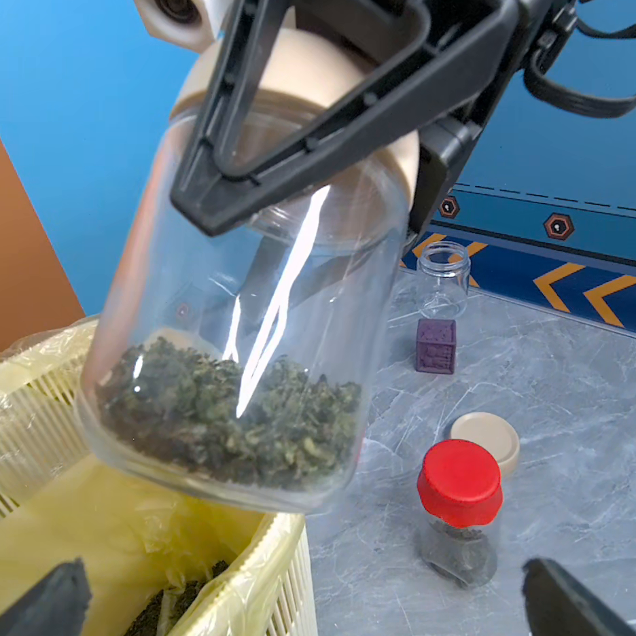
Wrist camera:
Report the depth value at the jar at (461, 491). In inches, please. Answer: 14.9 inches.
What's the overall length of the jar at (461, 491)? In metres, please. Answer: 0.132 metres.
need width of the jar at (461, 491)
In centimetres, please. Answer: 6.0 centimetres.
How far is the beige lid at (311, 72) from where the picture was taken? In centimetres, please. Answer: 11.1 centimetres.
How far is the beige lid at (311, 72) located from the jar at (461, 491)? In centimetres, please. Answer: 34.9 centimetres.
